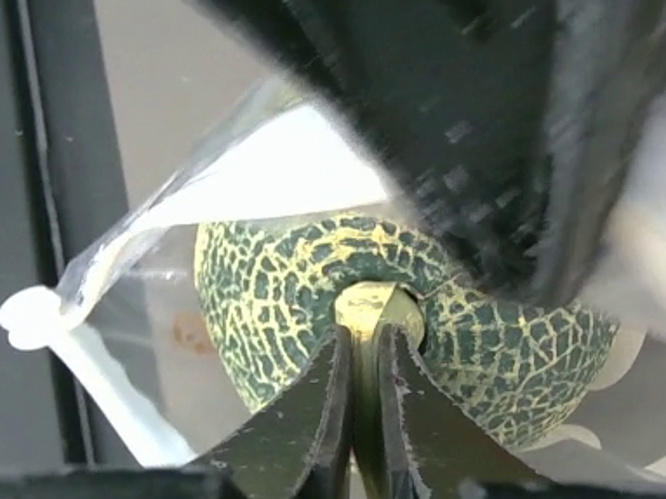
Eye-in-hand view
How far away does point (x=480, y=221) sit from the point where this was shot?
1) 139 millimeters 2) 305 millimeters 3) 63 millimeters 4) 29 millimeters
3
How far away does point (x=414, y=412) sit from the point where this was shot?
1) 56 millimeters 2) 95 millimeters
2
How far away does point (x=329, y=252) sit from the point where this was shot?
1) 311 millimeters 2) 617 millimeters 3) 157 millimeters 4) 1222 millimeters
3
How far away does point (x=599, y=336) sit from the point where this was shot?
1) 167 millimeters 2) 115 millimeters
1
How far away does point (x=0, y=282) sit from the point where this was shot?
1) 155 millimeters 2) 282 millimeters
2
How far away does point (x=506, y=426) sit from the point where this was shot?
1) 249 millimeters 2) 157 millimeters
2
